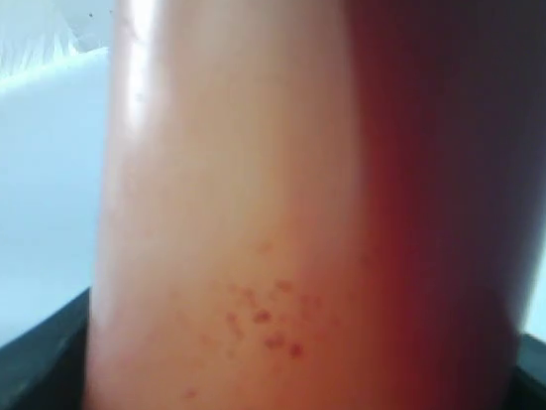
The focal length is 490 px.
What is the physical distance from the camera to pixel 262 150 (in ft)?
0.213

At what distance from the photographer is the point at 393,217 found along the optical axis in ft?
0.222

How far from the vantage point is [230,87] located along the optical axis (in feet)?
0.210

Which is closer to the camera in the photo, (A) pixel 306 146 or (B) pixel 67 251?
(A) pixel 306 146

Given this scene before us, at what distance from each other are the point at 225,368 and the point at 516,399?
0.048 metres

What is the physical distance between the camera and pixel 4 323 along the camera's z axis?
45.9 centimetres

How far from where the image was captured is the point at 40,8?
52.6 cm

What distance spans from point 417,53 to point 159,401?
0.062m

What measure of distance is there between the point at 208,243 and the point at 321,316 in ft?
0.062

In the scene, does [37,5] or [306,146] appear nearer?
[306,146]

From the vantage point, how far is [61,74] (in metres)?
0.520

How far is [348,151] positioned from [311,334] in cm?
2.6

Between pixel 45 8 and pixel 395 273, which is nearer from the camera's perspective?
pixel 395 273

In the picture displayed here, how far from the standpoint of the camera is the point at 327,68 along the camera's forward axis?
6.2 centimetres

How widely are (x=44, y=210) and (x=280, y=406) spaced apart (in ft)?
1.565

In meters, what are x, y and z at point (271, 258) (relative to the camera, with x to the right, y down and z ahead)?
(0.000, 0.007, 0.068)

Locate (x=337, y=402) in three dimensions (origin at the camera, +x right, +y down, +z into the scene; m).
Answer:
(0.009, 0.028, 0.072)

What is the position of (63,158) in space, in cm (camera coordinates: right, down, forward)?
(-21.8, -4.9, 50.5)

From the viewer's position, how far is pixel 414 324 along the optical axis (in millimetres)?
72

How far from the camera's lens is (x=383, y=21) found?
61mm

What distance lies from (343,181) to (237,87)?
0.74 inches
